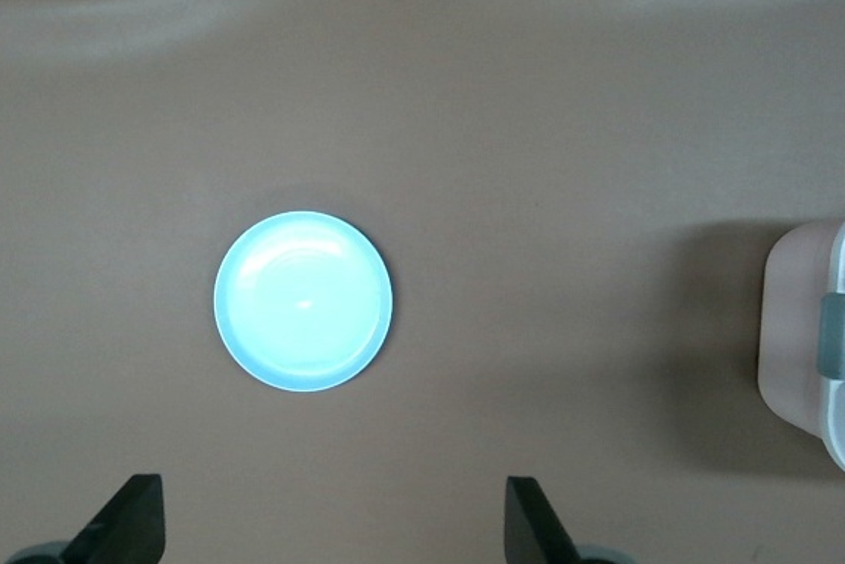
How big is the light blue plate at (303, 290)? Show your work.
Actual size ≈ 18.4 cm
Opposite edges: (303, 212), (303, 390)
Size in the image = 390 - 212 = 178 px
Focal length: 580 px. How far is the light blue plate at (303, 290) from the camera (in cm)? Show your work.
Distance = focal length * actual size / size in the image = 580 * 18.4 / 178 = 60.0 cm
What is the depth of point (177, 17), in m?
0.615
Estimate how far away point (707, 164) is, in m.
0.575
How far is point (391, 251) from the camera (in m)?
0.605
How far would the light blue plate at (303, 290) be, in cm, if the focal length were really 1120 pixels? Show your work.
Distance = focal length * actual size / size in the image = 1120 * 18.4 / 178 = 115.8 cm
